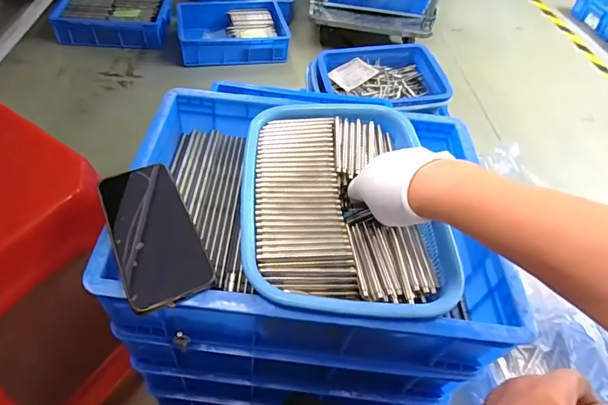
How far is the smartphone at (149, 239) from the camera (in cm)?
39.6
